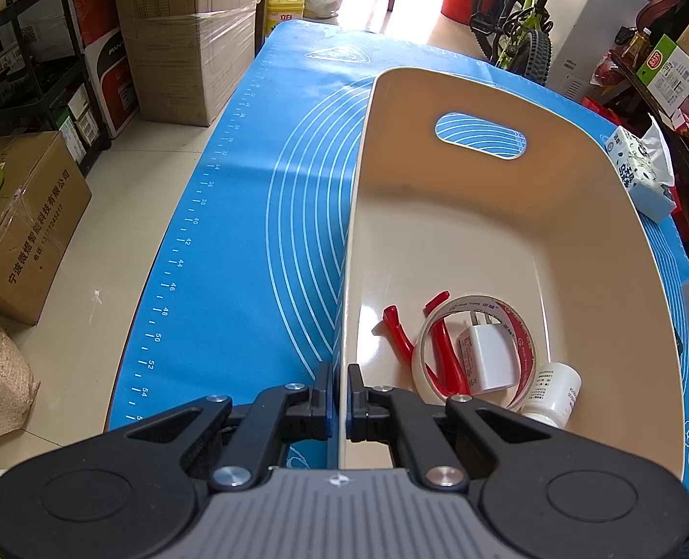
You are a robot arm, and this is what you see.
Could you estimate how far the white charger at pixel 488,361 is from the camera in cm? Roughly is fine. Say it as you would aloud.

twenty-two centimetres

The beige bin at pixel 597,201 to the blue mat at pixel 262,220, how far in cm? Roughly is fine. Say it as you would aloud.

twenty-seven centimetres

What's the z-distance of the beige bin at pixel 597,201 from the camera in cm? Roughly is fine. Say it as you would aloud.

twenty-three centimetres

How far is the blue mat at pixel 262,220 from where the picture was taken in cm? Roughly is fine. Say it as you would aloud.

twenty-seven centimetres

How far is the spot at 133,394 from me, looking through this camera in cm? Roughly is fine. Say it as you would aloud.

twenty centimetres

Relative to the camera, is the tape roll at pixel 524,336 farther off than the spot at 141,49?

no

